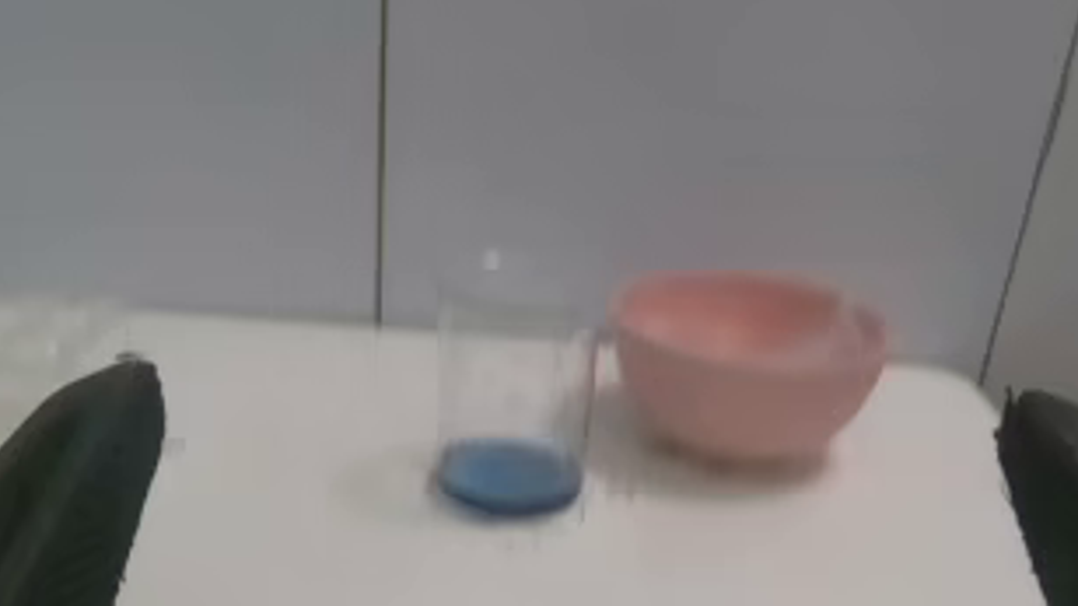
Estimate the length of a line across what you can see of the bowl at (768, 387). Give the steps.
Actual size ≈ 12.6 cm
Edges: (621, 367), (880, 367)
Size in pixels = 880 - 621 = 259 px
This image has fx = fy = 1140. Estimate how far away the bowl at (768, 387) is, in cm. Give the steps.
Depth = focal length * actual size / size in pixels = 1140 * 12.6 / 259 = 55.5 cm
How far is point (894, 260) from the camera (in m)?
0.719
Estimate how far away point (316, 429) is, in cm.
61.9
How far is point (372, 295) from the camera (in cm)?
75.6
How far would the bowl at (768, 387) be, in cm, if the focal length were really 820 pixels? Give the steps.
Depth = focal length * actual size / size in pixels = 820 * 12.6 / 259 = 39.9 cm
